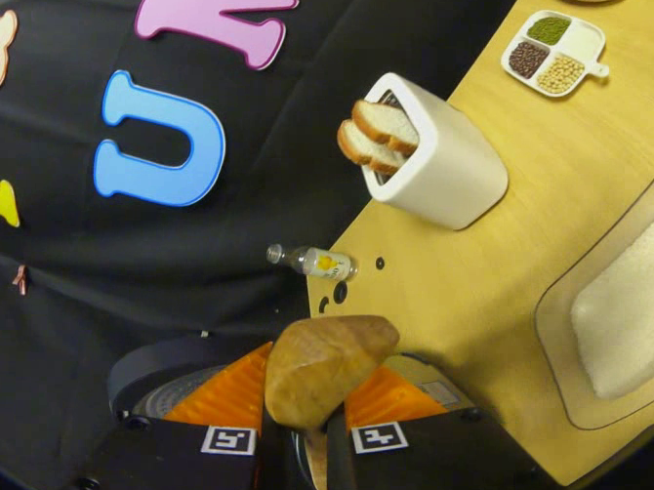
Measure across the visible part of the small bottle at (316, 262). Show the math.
Real size ≈ 18.9 cm
Opposite edges: (267, 252), (355, 270)
Apparent size = √((355 − 267)² + (270 − 252)²) = 90 px
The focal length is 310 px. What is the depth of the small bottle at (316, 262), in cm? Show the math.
Distance = focal length × real size ÷ apparent size = 310 × 18.9 ÷ 90 = 65.1 cm
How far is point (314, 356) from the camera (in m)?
0.084
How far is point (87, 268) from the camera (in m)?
0.931
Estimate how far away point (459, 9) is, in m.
0.459
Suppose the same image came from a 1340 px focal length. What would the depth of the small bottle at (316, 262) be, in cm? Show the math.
Distance = focal length × real size ÷ apparent size = 1340 × 18.9 ÷ 90 = 281.4 cm
